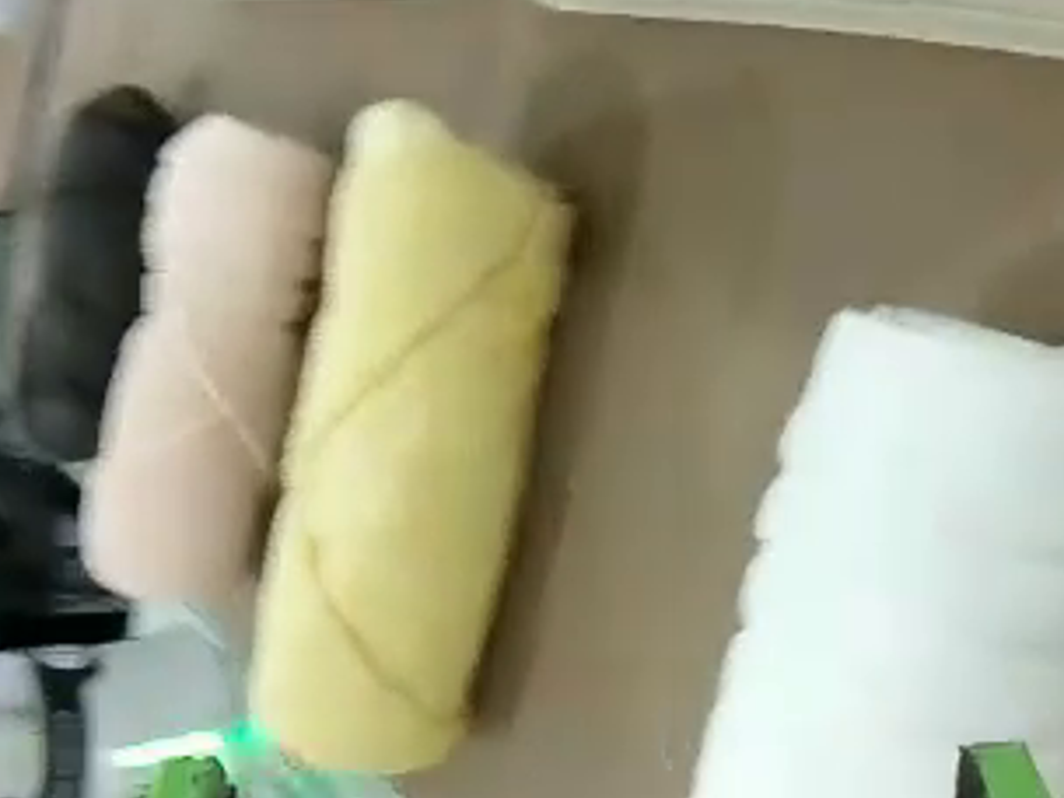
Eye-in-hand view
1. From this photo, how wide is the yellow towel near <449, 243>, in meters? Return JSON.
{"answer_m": 0.082}
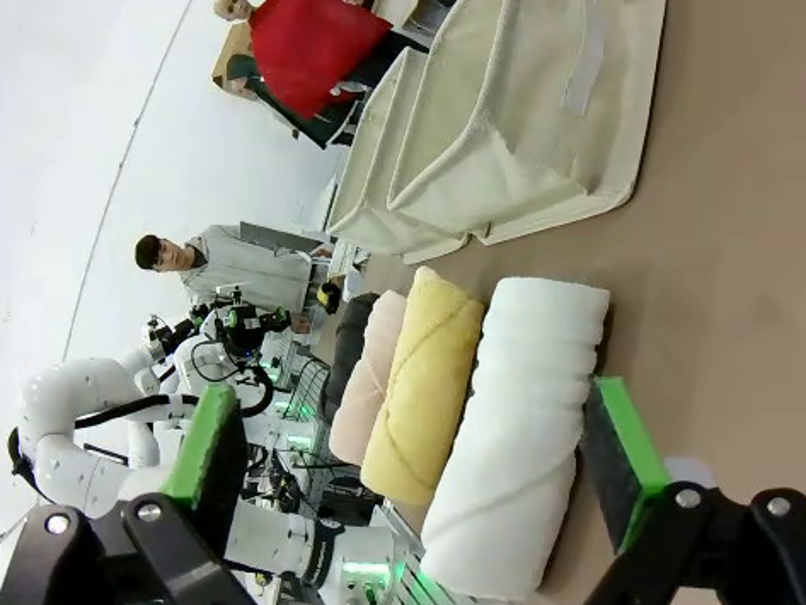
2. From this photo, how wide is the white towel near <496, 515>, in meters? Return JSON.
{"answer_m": 0.075}
